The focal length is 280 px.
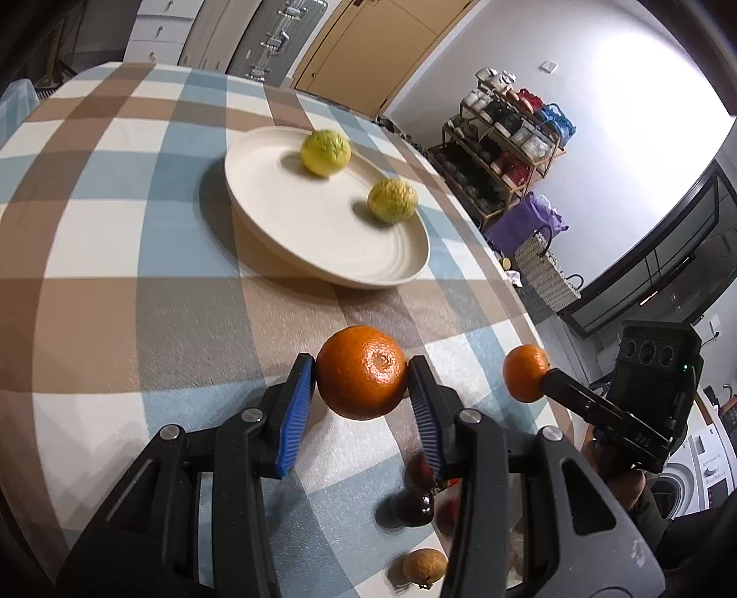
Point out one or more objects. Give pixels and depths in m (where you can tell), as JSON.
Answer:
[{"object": "small brown fruit", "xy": [424, 566]}, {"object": "cream plate", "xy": [295, 216], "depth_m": 0.215}, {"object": "dark round fruit", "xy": [415, 506], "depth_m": 0.115}]

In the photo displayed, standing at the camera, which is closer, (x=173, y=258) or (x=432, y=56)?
(x=173, y=258)

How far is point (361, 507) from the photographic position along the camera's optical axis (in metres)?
0.116

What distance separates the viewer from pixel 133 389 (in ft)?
0.295

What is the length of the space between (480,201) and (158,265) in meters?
1.733

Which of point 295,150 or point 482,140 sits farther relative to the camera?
point 482,140

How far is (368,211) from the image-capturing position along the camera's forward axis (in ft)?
0.911

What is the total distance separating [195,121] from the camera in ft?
0.713

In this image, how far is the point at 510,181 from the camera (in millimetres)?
1390

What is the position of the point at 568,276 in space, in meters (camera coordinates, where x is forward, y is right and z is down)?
(1.380, 1.252, -0.070)

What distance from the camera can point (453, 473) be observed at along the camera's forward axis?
0.233 feet

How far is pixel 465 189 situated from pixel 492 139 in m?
0.416

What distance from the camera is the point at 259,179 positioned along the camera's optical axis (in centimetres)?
21.2

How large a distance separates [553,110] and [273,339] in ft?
6.292

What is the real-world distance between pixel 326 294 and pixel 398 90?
2819 millimetres

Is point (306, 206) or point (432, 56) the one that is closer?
point (306, 206)

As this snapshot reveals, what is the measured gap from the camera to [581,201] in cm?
127.1

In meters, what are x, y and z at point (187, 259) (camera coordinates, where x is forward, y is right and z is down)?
(0.144, -0.102, -0.017)
